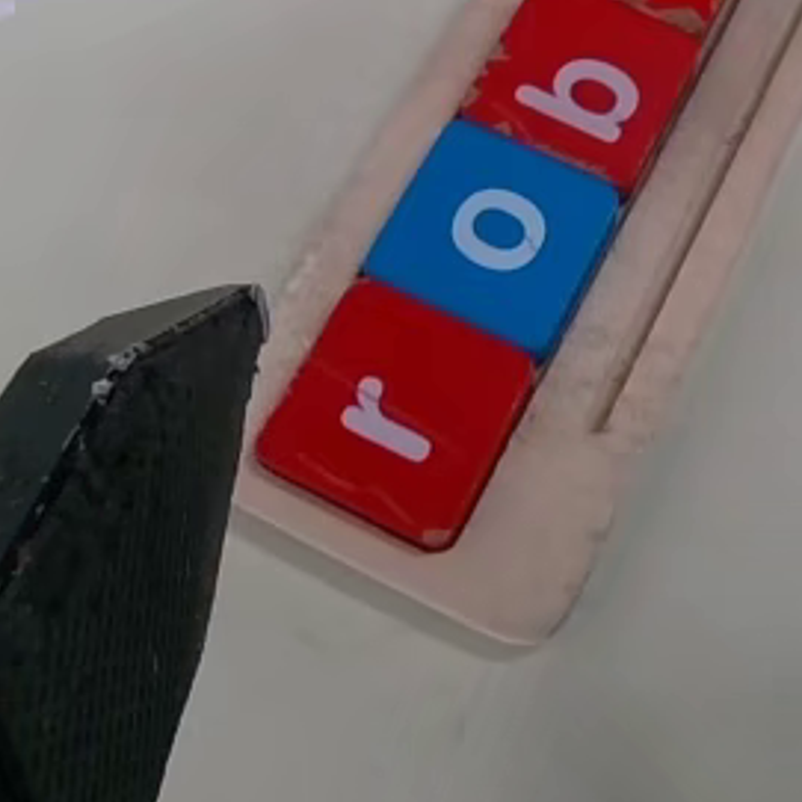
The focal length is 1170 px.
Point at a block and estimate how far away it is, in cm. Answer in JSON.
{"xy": [495, 232], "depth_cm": 17.9}
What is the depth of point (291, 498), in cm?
16.6
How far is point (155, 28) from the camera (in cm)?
20.2
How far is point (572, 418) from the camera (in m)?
0.172
